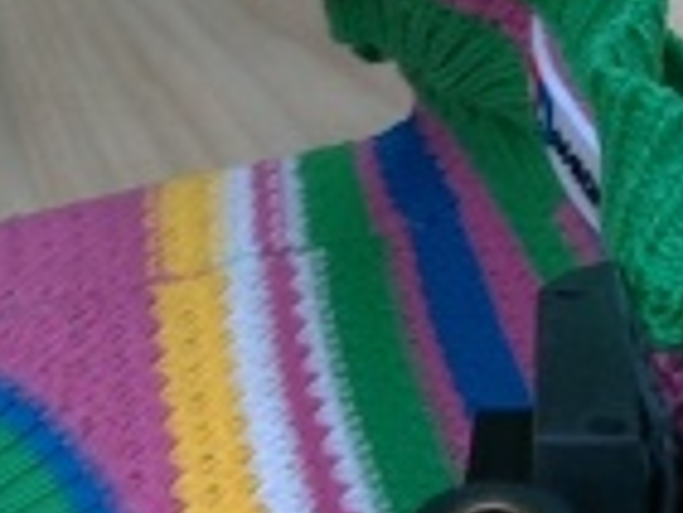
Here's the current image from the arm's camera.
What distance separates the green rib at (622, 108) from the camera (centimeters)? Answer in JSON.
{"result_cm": 11.5}
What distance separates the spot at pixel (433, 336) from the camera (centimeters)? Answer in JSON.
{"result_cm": 21.8}
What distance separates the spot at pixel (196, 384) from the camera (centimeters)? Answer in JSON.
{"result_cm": 21.9}
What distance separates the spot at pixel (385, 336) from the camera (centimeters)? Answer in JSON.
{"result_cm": 22.0}
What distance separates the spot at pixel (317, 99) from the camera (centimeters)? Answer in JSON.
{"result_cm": 26.6}
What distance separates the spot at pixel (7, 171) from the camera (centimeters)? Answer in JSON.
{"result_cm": 26.2}
